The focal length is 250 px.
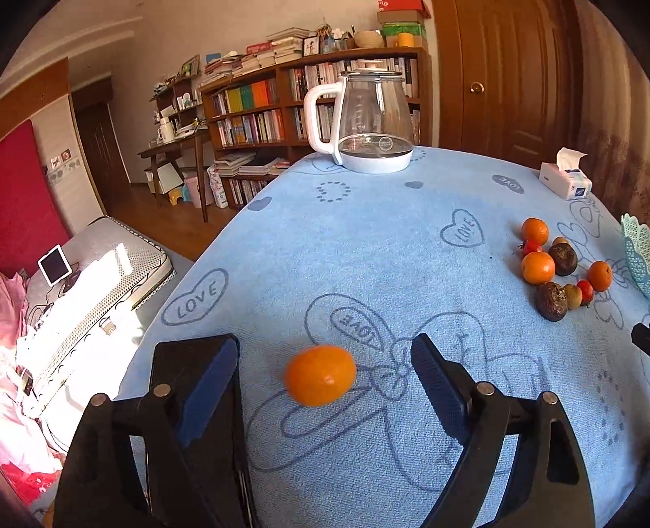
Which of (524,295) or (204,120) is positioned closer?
(524,295)

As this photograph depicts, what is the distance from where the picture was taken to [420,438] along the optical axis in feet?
0.385

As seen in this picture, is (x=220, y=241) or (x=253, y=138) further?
(x=253, y=138)

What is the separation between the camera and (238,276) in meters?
0.237

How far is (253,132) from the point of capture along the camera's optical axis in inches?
61.93

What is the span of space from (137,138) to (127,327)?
142.70 inches

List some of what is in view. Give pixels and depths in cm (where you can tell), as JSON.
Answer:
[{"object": "glass kettle", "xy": [375, 126]}, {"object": "bed", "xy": [93, 285]}, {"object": "lone orange", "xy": [320, 375], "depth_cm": 12.8}, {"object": "blue tablecloth", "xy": [367, 253], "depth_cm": 25.3}]

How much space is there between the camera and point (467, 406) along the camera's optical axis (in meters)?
0.061

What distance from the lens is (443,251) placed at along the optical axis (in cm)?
24.7

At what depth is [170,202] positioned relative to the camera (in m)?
2.472

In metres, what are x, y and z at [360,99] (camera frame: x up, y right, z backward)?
(0.274, 0.059, -0.352)

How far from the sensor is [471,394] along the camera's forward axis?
0.213 ft

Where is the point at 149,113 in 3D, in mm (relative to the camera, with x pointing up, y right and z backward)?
(1986, -2284, -2254)

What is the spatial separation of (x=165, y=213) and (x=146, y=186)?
162.8 centimetres

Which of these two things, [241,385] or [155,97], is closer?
[241,385]

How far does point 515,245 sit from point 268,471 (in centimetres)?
33.1

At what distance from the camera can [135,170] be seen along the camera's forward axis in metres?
3.248

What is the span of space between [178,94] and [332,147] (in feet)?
7.709
